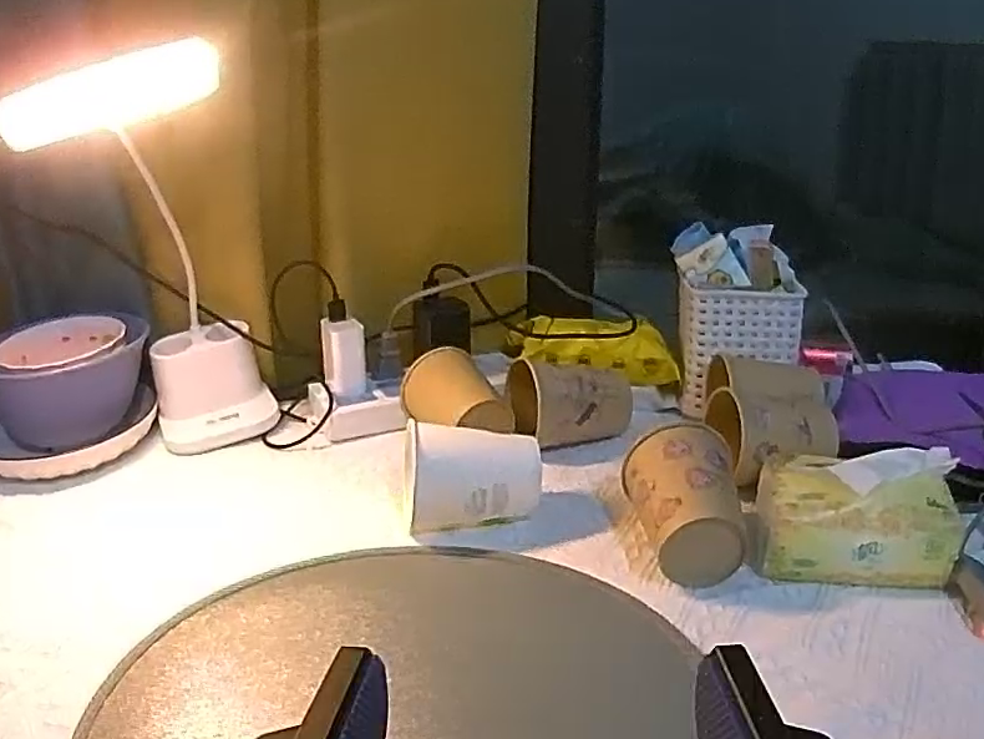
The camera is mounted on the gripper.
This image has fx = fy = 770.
Q: Estimate the white paper cup seen at (463, 475)'s real width, not how big it looks in the image. Report lengths in metres. Roughly is fine. Reply in plain English.
A: roughly 0.06m
Q: What is the longest measurement of the white paper cup seen at (463, 475)? Report lengths in metres. Roughly is fine. Reply in plain English.
A: Estimated 0.09m.
Q: I'm wondering how far the lilac bowl seen at (55, 408) is from the white paper cup seen at (463, 475). Report lengths in metres. Roughly is fine. Reply in plain English.
A: Close to 0.34m.
Q: Report the depth value at the lilac bowl. Report lengths in metres. Roughly is fine. Reply in plain English.
A: Roughly 0.51m.
